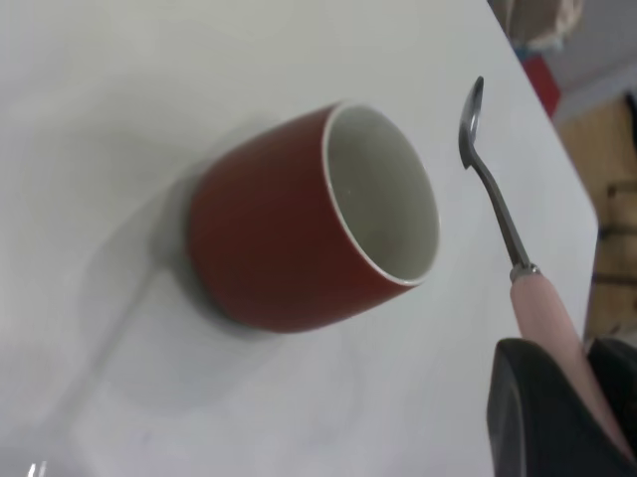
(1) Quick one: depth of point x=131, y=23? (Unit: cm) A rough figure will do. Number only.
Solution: 29
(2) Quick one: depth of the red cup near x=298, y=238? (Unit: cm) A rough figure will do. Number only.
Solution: 23
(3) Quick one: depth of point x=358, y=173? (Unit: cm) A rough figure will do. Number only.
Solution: 29
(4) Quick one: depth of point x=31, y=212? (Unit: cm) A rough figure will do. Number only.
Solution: 23
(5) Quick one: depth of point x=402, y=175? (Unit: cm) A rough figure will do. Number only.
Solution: 29
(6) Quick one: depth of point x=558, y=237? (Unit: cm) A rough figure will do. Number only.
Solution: 65
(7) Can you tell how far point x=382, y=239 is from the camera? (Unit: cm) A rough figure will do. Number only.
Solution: 29
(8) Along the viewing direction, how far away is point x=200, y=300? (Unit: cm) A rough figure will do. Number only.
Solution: 27
